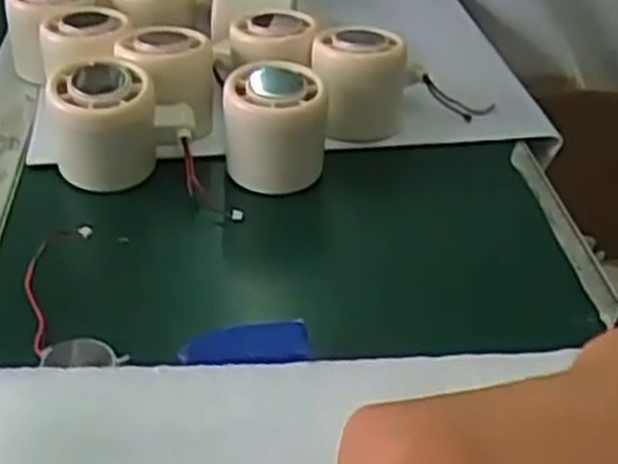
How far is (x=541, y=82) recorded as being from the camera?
81.7 centimetres

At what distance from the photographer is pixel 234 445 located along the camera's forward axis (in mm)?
315

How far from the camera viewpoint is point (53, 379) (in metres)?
0.330

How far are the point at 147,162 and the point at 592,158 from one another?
0.469m

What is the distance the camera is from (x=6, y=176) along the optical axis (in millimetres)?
510

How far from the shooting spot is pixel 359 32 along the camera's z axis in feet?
1.777

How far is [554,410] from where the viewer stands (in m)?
0.208

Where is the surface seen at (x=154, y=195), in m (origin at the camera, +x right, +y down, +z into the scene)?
(-0.086, -0.021, 0.506)

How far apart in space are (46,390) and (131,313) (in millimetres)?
126

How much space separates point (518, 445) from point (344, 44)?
1.216 ft

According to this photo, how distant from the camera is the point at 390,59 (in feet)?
1.746

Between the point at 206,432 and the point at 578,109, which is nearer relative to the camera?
the point at 206,432

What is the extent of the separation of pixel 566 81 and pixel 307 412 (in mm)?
593

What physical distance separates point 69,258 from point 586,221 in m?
0.571

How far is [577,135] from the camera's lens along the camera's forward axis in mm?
802

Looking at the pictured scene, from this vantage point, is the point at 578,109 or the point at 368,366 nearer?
the point at 368,366

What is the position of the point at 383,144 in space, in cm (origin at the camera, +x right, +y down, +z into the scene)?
(4.5, -5.3, 54.8)

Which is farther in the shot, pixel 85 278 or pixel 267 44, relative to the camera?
pixel 267 44

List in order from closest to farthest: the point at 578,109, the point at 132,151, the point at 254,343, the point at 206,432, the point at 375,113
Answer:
the point at 206,432
the point at 254,343
the point at 132,151
the point at 375,113
the point at 578,109

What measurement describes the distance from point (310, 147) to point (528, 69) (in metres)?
0.401

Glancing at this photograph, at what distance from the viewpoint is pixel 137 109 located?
0.481 meters

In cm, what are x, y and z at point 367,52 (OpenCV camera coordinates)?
(3.4, -10.4, 52.7)

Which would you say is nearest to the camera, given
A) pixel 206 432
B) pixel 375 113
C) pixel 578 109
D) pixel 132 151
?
pixel 206 432
